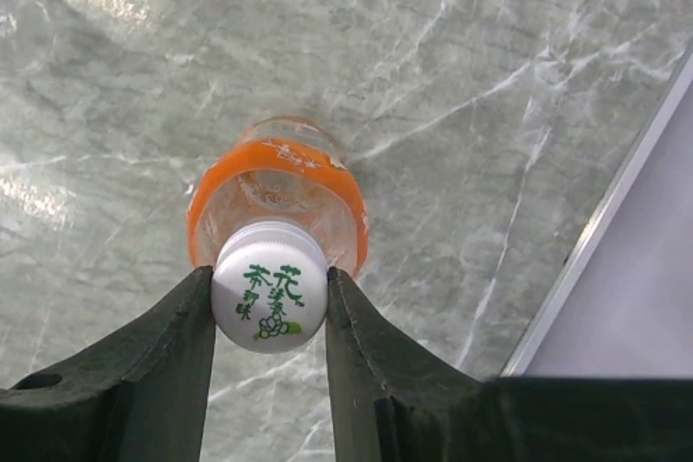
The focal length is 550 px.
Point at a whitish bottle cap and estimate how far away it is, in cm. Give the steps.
Pixel: (270, 273)
Endpoints: (269, 221), (269, 352)
Size in pixels = 352 − 221 = 131 px
Real size ≈ 3.4 cm
Depth = focal length × real size / size in pixels = 550 × 3.4 / 131 = 14.3 cm
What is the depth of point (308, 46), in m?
0.351
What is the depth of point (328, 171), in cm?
18.6
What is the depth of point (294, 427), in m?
0.405
